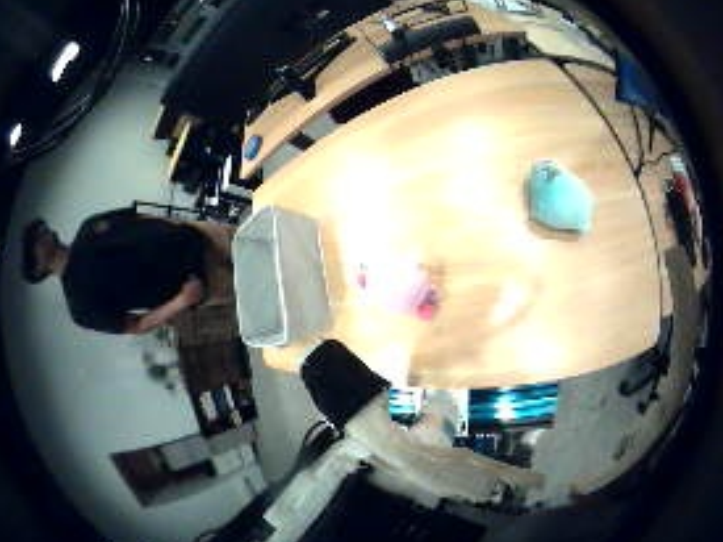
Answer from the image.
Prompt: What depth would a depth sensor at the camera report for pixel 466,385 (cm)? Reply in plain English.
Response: 34.7 centimeters.

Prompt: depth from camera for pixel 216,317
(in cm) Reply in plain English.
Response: Close to 189.3 centimeters.

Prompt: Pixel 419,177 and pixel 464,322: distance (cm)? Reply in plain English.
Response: About 32.5 centimeters.

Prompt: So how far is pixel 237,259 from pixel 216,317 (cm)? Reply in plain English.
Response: About 194.4 centimeters, straight-line.

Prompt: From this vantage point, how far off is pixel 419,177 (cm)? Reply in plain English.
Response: Depth: 42.3 centimeters.

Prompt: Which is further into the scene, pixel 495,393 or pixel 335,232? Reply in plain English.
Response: Pixel 335,232 is more distant.

